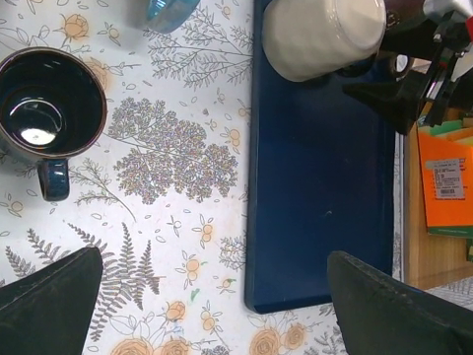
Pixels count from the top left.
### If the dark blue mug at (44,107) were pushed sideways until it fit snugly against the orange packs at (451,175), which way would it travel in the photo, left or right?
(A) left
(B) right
B

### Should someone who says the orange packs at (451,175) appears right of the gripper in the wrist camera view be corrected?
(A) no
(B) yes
A

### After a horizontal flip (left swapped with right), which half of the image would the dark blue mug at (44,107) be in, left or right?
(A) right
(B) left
A

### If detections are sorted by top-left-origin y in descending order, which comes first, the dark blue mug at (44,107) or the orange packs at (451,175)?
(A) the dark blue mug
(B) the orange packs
B

